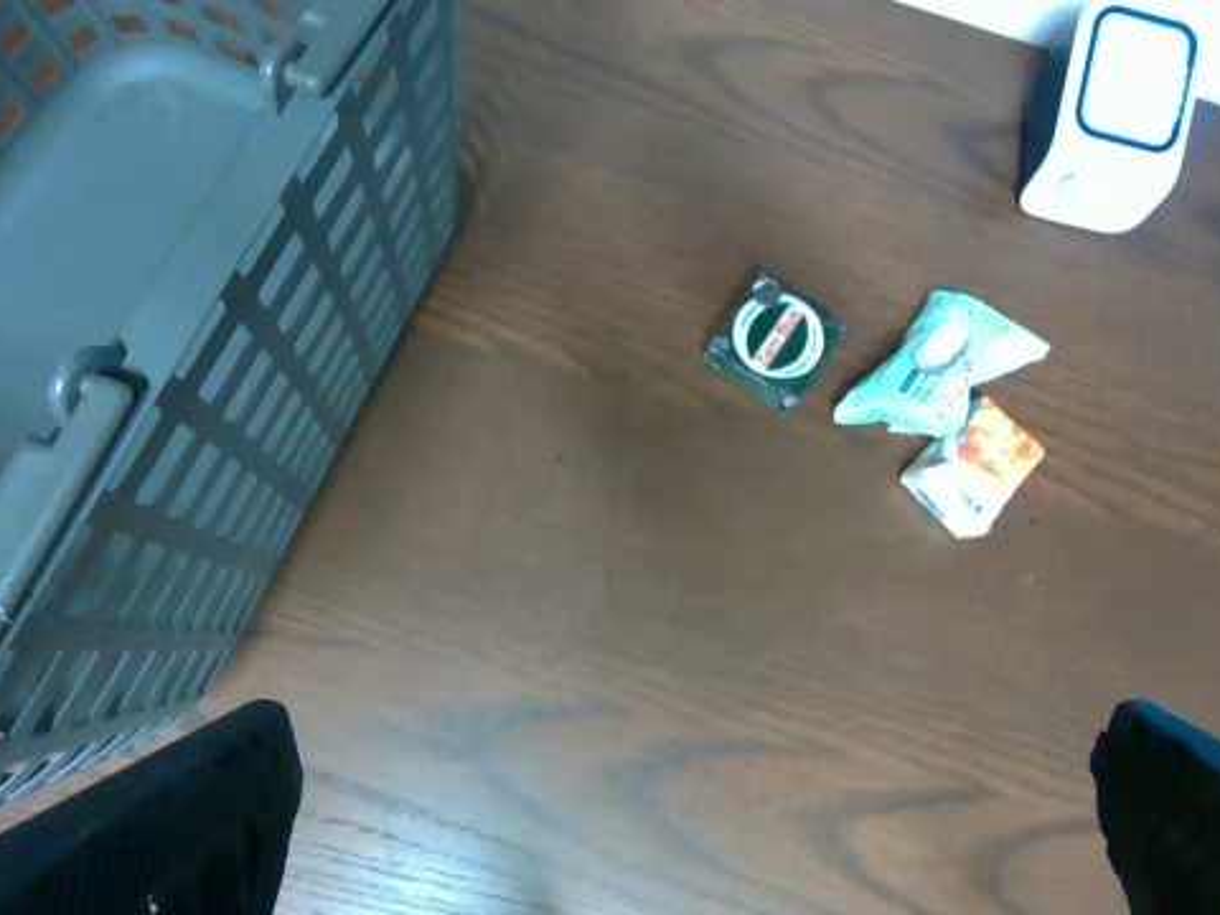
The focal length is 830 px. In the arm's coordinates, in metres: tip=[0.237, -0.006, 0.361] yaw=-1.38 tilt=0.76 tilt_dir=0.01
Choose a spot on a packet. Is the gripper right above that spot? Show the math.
Packet: at (969, 344)
Where the gripper would land: (570, 713)
Gap right in the image ≈ 0.225 m
Gap up in the image ≈ 0.214 m
Image right, in the arm's axes = (cos(yaw), sin(yaw)) = (cos(-1.38), sin(-1.38)) = (0.190, -0.982)
Image up, in the arm's axes = (-sin(yaw), cos(yaw)) = (0.982, 0.190)
Move = gap right × image right + gap up × image up = 0.225 × (0.190, -0.982) + 0.214 × (0.982, 0.190) = (0.253, -0.180) m
Goal = tip + move = (0.237, -0.006) + (0.253, -0.180) = (0.490, -0.186) m
Distance to move = √(0.253² + (-0.180)²) = 0.310 m
Lined up (within 0.02 m)? 0.310 ≥ 0.02, so no
